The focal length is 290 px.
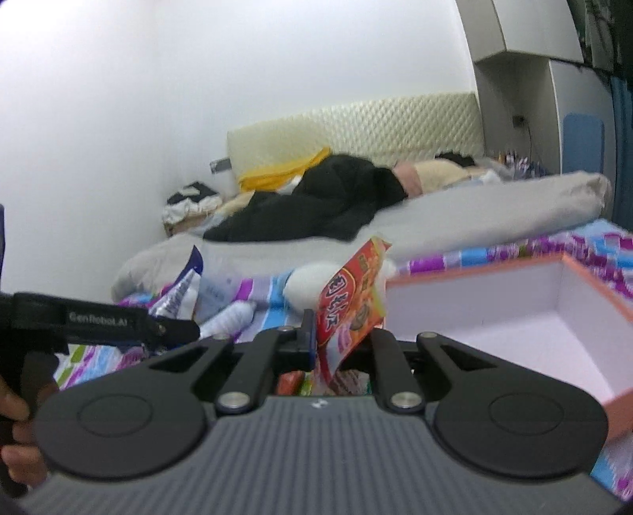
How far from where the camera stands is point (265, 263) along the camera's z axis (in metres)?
0.766

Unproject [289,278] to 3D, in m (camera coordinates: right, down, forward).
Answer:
(-0.070, 0.071, 0.626)

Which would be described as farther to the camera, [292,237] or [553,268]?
[292,237]

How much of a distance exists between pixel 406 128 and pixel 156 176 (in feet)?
5.755

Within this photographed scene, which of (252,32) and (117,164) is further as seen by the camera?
(252,32)

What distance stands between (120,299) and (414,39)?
231.3 centimetres

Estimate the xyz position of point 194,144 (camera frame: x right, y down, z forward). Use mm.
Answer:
(-1002, -789, 2065)

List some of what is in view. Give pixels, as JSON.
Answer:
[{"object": "red-orange snack packet", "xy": [350, 301]}]

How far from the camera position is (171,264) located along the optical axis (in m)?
0.833

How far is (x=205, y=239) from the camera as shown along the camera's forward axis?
39.95 inches

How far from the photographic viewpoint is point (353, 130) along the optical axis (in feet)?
6.114

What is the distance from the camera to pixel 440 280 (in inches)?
17.25

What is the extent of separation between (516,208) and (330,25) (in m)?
1.821

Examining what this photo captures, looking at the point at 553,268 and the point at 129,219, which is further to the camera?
the point at 129,219

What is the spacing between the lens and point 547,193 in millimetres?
768

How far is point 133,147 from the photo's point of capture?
154.8 centimetres

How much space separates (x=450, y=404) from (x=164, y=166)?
227.3 centimetres

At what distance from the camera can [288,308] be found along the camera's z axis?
2.088ft
